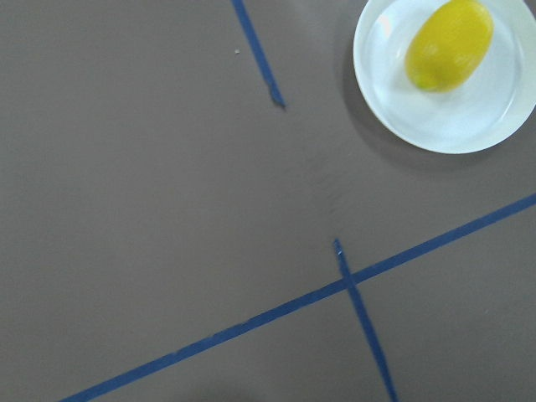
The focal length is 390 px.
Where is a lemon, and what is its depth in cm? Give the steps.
Position in the image: (449, 46)
Edge pixels: (423, 25), (476, 66)
Size in pixels = √((476 − 423)² + (66 − 25)²) = 67 px
Actual size ≈ 6.0 cm
Depth = focal length × actual size ÷ size in pixels = 390 × 6.0 ÷ 67 = 34.9 cm
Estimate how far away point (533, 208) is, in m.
0.375
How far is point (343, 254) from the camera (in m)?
0.357
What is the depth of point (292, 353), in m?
0.346
